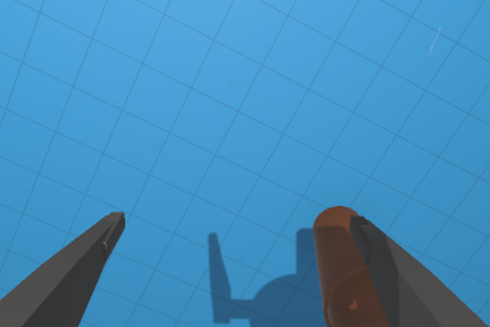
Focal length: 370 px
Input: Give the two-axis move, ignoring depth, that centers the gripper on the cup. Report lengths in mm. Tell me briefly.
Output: 98 millimetres right and 146 millimetres down, then it's aligned.
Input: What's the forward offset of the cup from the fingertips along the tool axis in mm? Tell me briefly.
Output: About 126 millimetres along the axis.
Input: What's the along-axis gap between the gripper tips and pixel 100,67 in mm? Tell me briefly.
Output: Estimated 190 millimetres.
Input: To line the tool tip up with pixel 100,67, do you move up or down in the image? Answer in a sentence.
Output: Camera frame says up.
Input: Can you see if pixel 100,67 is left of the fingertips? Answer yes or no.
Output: yes
